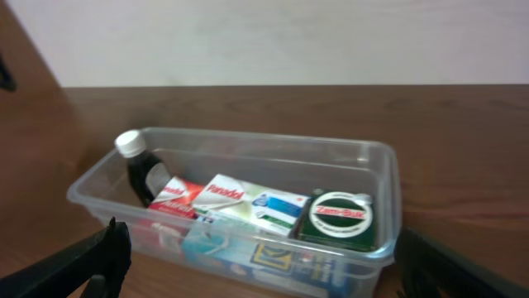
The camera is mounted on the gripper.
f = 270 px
gap between jaw tips and the dark bottle? Round it.

Approximately 28 centimetres.

Does the dark green Zam-Buk box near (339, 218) lie closer than 10 centimetres to the tips of the claw?

No.

